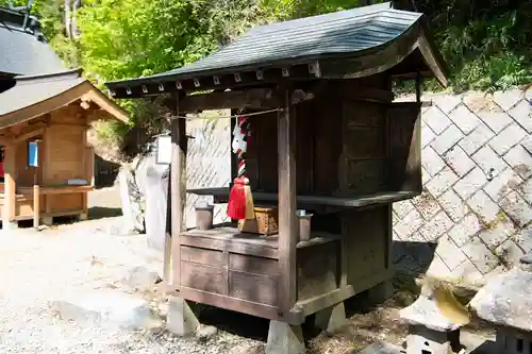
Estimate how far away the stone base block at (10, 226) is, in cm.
1148.4
